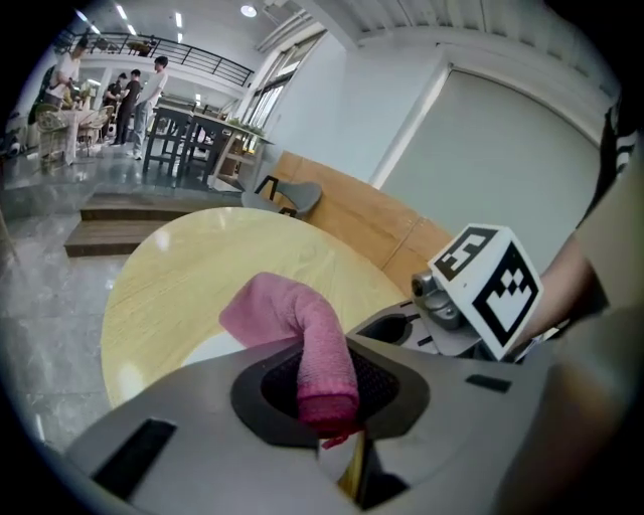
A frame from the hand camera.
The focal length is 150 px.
depth at point column 376, row 259	0.95 meters.
point column 379, row 160 distance from viewpoint	0.95 meters.
point column 313, row 196 z distance from camera	1.18 meters.
